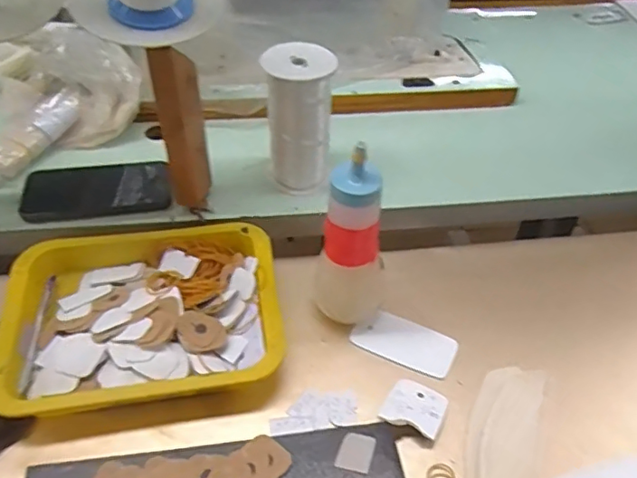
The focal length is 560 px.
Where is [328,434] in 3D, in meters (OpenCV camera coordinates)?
(0.008, 0.167, 0.483)

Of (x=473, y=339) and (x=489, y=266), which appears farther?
(x=489, y=266)

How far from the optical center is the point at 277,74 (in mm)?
574

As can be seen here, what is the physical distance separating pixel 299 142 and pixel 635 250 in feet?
1.354

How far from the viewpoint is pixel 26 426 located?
0.497 meters

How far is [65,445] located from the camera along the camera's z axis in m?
0.493

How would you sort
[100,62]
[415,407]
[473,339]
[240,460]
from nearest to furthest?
[240,460]
[415,407]
[473,339]
[100,62]

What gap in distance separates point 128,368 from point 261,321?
0.127 meters

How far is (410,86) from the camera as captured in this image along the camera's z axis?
79.9 centimetres

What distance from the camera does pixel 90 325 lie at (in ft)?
1.811

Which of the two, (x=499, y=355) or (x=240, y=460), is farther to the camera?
(x=499, y=355)

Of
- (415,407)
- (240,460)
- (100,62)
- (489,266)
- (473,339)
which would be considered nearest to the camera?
(240,460)

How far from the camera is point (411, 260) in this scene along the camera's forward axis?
2.059 feet

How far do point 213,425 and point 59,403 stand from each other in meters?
0.130

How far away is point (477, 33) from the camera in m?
0.926

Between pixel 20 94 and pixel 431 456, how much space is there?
0.673 meters

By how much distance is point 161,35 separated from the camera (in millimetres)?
494

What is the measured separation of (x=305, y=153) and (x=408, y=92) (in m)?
0.224

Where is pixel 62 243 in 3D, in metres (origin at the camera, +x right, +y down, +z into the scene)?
(-0.266, 0.004, 0.598)

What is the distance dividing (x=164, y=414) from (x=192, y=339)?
0.070 m

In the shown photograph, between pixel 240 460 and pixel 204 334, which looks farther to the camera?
pixel 204 334

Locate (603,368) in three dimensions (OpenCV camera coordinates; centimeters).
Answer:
(28.1, 12.7, 54.9)

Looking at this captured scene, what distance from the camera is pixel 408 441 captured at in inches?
19.64
